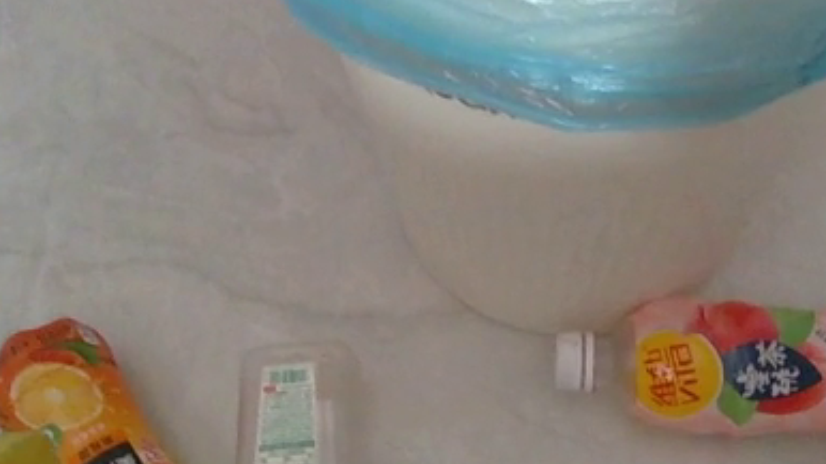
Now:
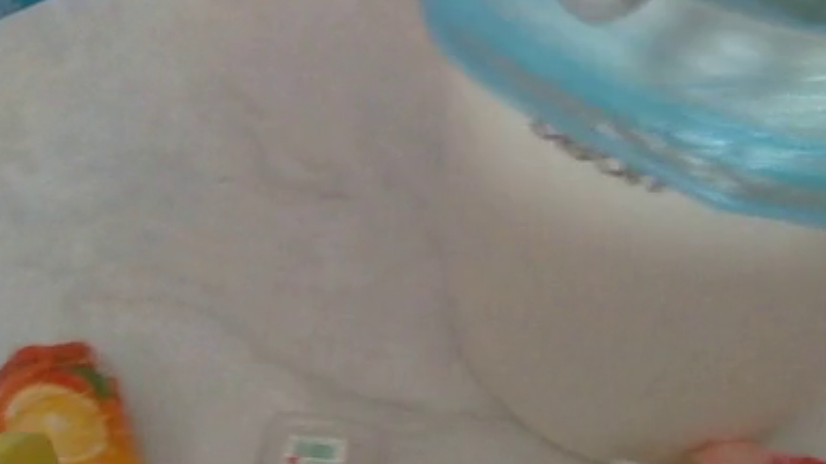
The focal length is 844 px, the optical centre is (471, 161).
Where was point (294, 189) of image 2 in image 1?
[238, 132]
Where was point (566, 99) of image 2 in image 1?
[407, 55]
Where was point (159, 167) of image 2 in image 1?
[107, 135]
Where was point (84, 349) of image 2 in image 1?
[69, 324]
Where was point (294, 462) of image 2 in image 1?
[271, 390]
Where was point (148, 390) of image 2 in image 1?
[139, 344]
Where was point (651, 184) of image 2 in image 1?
[506, 113]
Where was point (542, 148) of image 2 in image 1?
[409, 92]
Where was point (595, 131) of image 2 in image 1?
[441, 77]
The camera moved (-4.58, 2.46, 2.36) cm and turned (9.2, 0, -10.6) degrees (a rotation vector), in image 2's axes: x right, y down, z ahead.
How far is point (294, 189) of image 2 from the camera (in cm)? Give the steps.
Match in image 1: (238, 132)
Lens distortion: small
With the camera's turn undone = (238, 132) rotated by (-9.2, 0, 10.6) degrees = (234, 225)
Shift in x = 234 - 294 = -60 px
Pixels from centre = 234 - 471 = -237 px
Depth = (focal length * move right - pixels from centre * move ahead) / shift = (844 * (-4.58) - (-237) * 2.36) / (-60) = (-3865.52 - (-559.32)) / (-60) = -3306.2 / (-60) = 55.1 cm
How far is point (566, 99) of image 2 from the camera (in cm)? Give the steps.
Match in image 1: (407, 55)
Lens distortion: small
With the camera's turn undone = (407, 55) rotated by (-9.2, 0, 10.6) degrees = (415, 180)
Shift in x = 415 - 566 = -151 px
Pixels from centre = 415 - 471 = -56 px
Depth = (focal length * move right - pixels from centre * move ahead) / shift = (844 * (-4.58) - (-56) * 2.36) / (-151) = (-3865.52 - (-132.16)) / (-151) = -3733.36 / (-151) = 24.7 cm
